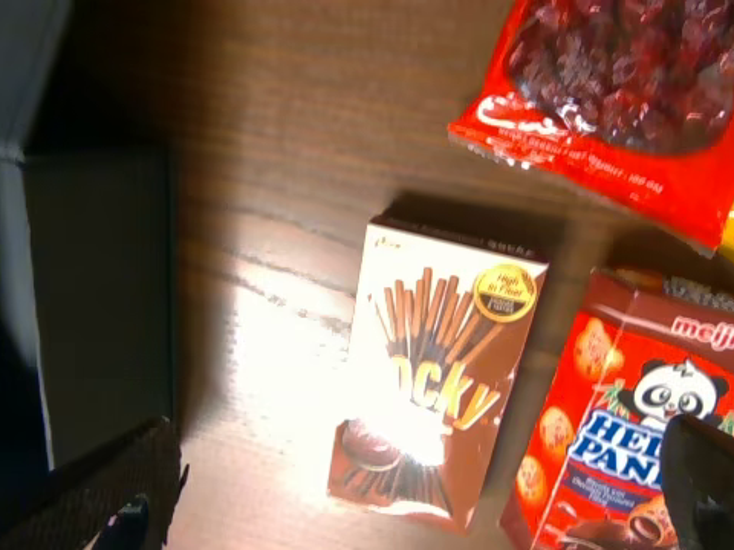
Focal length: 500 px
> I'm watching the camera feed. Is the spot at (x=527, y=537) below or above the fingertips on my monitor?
below
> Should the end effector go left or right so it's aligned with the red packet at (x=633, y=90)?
right
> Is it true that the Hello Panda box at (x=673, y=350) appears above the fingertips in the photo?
yes
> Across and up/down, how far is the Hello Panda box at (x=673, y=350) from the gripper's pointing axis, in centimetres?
right 9.8 centimetres and down 3.3 centimetres
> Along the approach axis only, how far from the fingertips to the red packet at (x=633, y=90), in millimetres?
111 millimetres
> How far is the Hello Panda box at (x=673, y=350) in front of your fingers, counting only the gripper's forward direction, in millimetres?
86 millimetres
